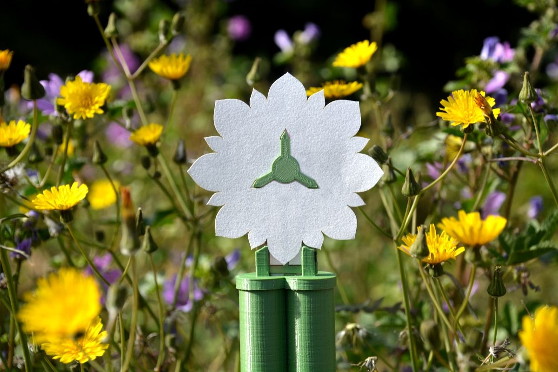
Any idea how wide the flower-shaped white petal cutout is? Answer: 9.0cm
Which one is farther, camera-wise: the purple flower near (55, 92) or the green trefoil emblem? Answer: the purple flower
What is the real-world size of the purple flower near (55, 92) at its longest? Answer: 4.3cm
